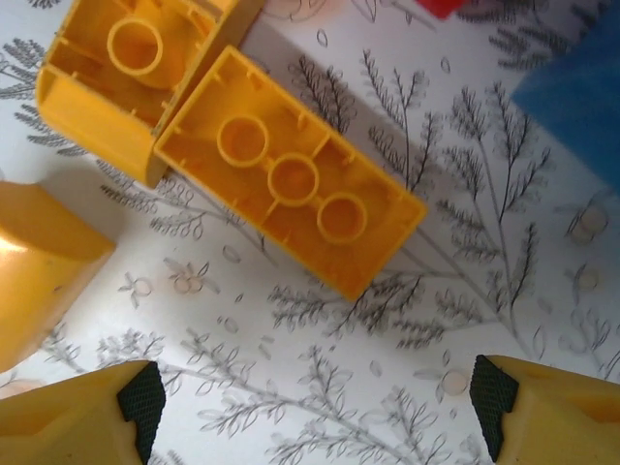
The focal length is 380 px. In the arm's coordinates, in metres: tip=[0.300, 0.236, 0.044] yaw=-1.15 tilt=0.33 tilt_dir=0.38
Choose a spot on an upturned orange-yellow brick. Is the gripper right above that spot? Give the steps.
Upturned orange-yellow brick: at (292, 183)
Where the gripper would land: (314, 330)
Offset right in the image ≈ -0.005 m
Offset up in the image ≈ 0.047 m
Image right, in the arm's axes = (cos(yaw), sin(yaw)) = (cos(-1.15), sin(-1.15)) = (0.408, -0.913)
Image up, in the arm's axes = (-sin(yaw), cos(yaw)) = (0.913, 0.408)
Move = offset right × image right + offset up × image up = -0.005 × (0.408, -0.913) + 0.047 × (0.913, 0.408) = (0.041, 0.024) m
Target = tip + move = (0.300, 0.236) + (0.041, 0.024) = (0.341, 0.260) m
Length of the move = √(0.041² + 0.024²) = 0.048 m
Lined up (within 0.02 m)? 0.048 ≥ 0.02, so no
